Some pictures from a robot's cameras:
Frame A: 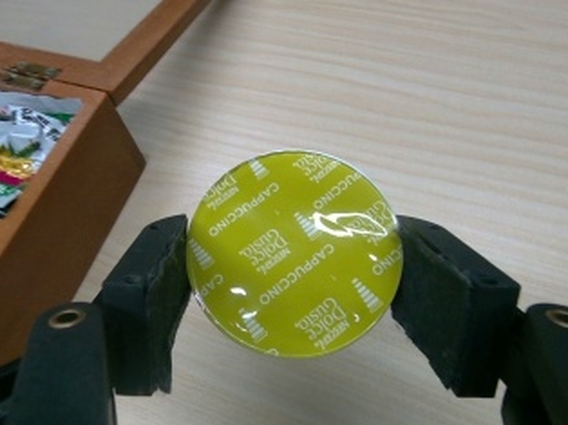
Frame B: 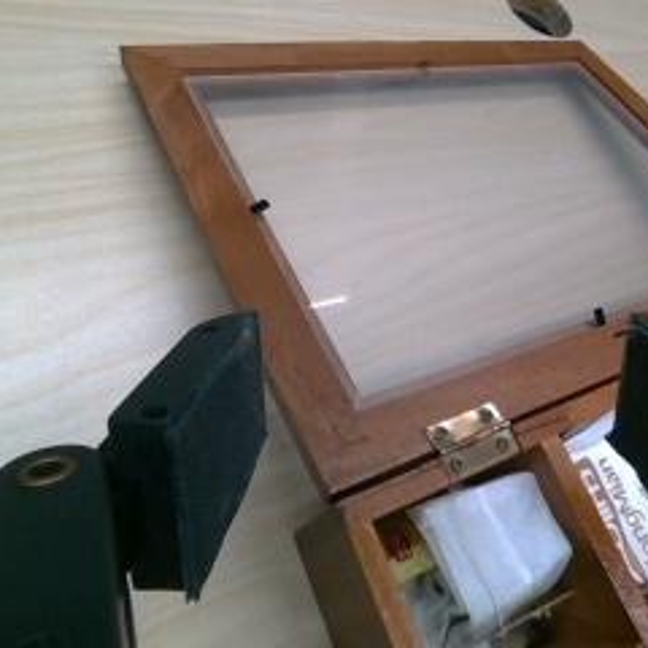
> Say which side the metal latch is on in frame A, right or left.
left
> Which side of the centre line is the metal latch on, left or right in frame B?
right
